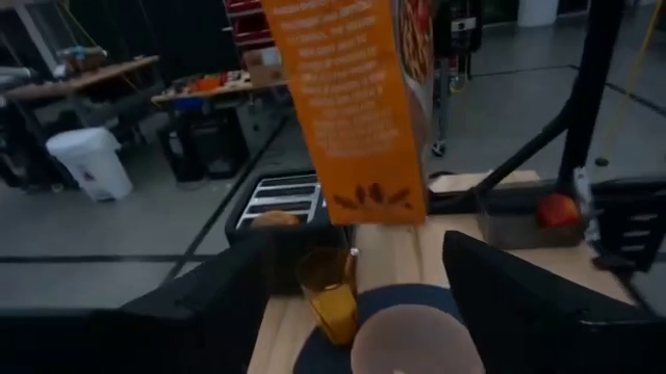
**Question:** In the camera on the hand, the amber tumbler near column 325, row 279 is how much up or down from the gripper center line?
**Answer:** 26.0 centimeters down

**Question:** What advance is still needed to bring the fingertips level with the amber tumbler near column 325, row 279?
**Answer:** 35.4 centimeters

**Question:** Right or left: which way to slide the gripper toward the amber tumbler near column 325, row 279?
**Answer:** Left

